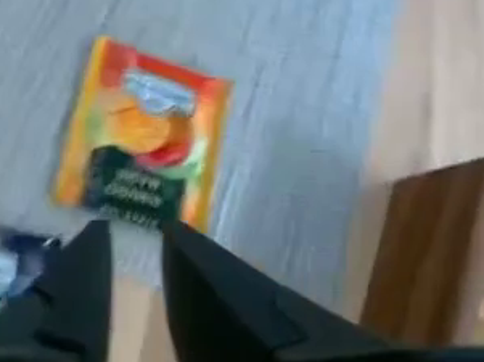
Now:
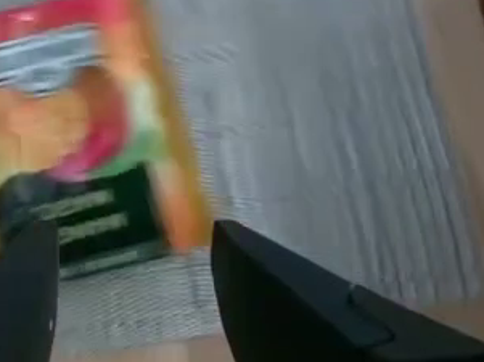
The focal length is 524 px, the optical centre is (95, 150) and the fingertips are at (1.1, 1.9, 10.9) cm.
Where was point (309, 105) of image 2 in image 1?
[280, 201]
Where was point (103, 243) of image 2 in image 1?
[144, 209]
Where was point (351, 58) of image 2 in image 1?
[313, 192]
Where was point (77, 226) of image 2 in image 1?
[135, 191]
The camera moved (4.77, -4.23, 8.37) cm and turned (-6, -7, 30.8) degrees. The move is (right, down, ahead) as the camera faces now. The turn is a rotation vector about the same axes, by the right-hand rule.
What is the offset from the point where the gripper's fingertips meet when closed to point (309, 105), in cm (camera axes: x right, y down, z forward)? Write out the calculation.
Match in image 1: (280, 201)
Lens distortion: small
With the camera's turn undone = (280, 201) rotated by (6, 7, -30.8) degrees = (339, 24)
Parallax in y = 24 − 105 = -81 px
Pixels from centre = 24 − 150 = -126 px
Depth = (focal length × move down − pixels from centre × move ahead) / parallax = (524 × (-4.23) − (-126) × 8.37) / (-81) = (-2216.52 − (-1054.62)) / (-81) = -1161.9 / (-81) = 14.3 cm
Right of the camera = (x − centre x) × depth / focal length = (309 − 95) × 14.3 / 524 = 5.8 cm
Down from the camera = (y − centre y) × depth / focal length = (105 − 150) × 14.3 / 524 = -1.2 cm
Offset = (right, down, depth) − fingertips = (5.8, -1.2, 14.3) − (1.1, 1.9, 10.9) = (4.7, -3.1, 3.4) cm
If I closed now, would that point be between the fingertips? no
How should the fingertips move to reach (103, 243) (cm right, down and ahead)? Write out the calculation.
Match in image 1: (144, 209)
Lens distortion: small
With the camera's turn undone = (144, 209) rotated by (6, 7, -30.8) degrees = (216, 106)
Parallax in y = 106 − 243 = -137 px
Pixels from centre = 106 − 150 = -44 px
Depth = (focal length × move down − pixels from centre × move ahead) / parallax = (524 × (-4.23) − (-44) × 8.37) / (-137) = (-2216.52 − (-368.28)) / (-137) = -1848.24 / (-137) = 13.5 cm
Right of the camera = (x − centre x) × depth / focal length = (103 − 95) × 13.5 / 524 = 0.2 cm
Down from the camera = (y − centre y) × depth / focal length = (243 − 150) × 13.5 / 524 = 2.4 cm
Offset = (right, down, depth) − fingertips = (0.2, 2.4, 13.5) − (1.1, 1.9, 10.9) = (-0.9, 0.5, 2.6) cm
If I closed now, would that point be between the fingertips? no
